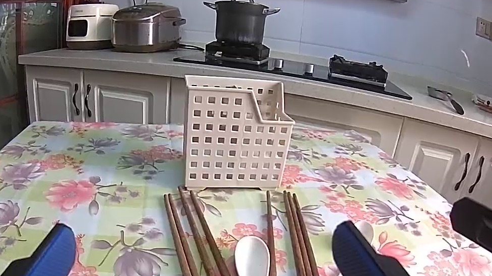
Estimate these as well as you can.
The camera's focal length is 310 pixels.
Is the cream perforated utensil basket seen at (237, 129)'s width bigger than 20 cm? (yes/no)

No

Tell me how far into the scene the pot seen at (240, 20) sits, measured from the camera. Measure in cm.

105.8

Work out whether the cream perforated utensil basket seen at (237, 129) or the brown chopstick seen at (212, 274) is the more distant one.

cream perforated utensil basket

